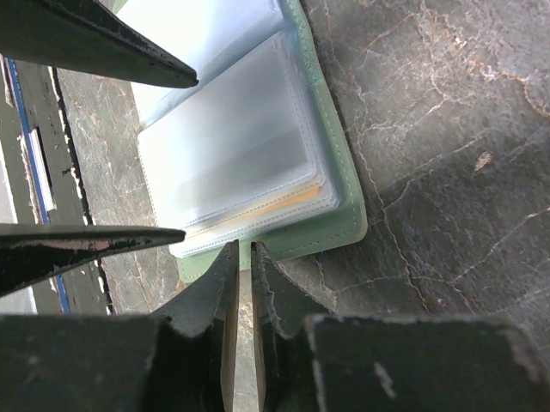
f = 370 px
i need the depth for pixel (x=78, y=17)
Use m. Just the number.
0.107
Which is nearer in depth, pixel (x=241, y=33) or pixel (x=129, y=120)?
pixel (x=241, y=33)
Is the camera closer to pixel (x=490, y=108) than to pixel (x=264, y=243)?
yes
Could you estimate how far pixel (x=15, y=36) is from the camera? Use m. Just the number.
0.117
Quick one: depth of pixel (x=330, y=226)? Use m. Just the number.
0.136
